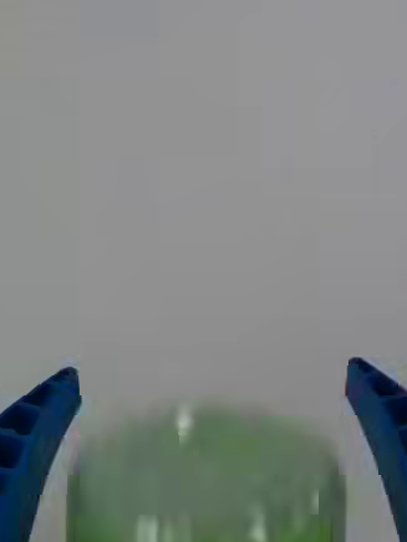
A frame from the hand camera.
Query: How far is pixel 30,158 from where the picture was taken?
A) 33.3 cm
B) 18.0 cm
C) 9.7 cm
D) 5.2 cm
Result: B
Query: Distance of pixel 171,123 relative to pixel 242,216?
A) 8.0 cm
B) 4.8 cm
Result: B
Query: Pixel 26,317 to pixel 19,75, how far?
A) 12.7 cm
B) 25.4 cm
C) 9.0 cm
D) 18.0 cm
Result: C
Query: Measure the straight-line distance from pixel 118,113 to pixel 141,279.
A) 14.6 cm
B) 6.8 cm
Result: B
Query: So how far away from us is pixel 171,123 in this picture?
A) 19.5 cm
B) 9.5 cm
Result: A
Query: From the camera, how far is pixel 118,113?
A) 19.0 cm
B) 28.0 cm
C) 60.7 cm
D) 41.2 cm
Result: A
